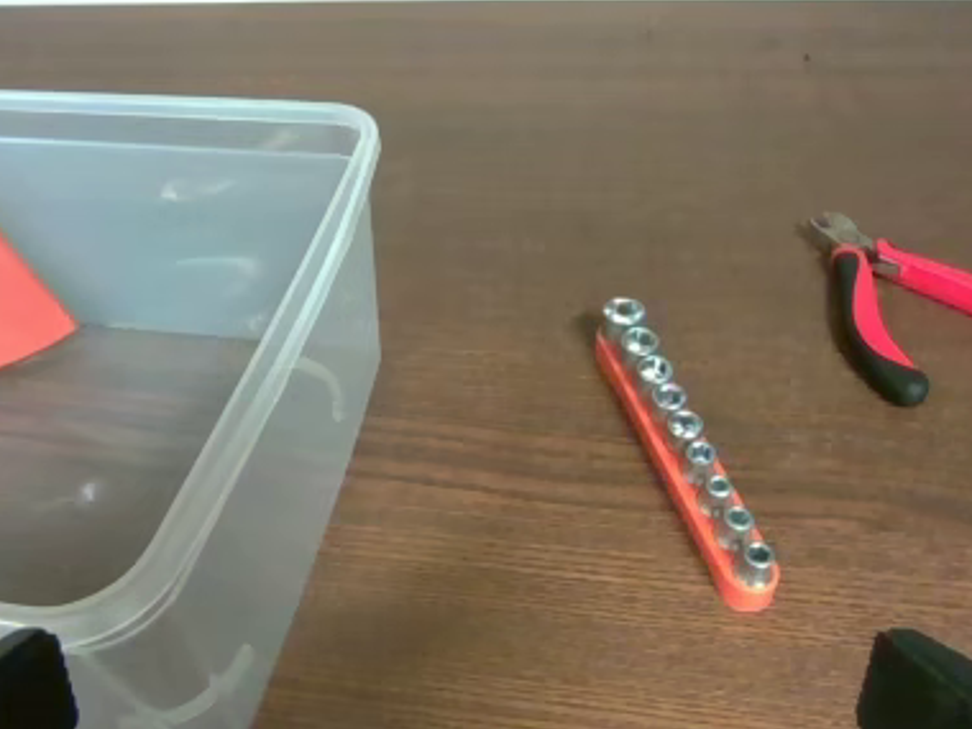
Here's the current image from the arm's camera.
Question: I'd like the distance from the camera to the orange socket rail.
Answer: About 23.9 cm.

Question: Sideways, where's the container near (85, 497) compared to the fingertips?
Answer: Left: 13.0 cm.

Question: gripper pushed 8 cm where it points... still short of the container? True or false?
Answer: True.

Question: Relative to the gripper, how far over to the left or right is the orange socket rail?
Answer: Right: 8.4 cm.

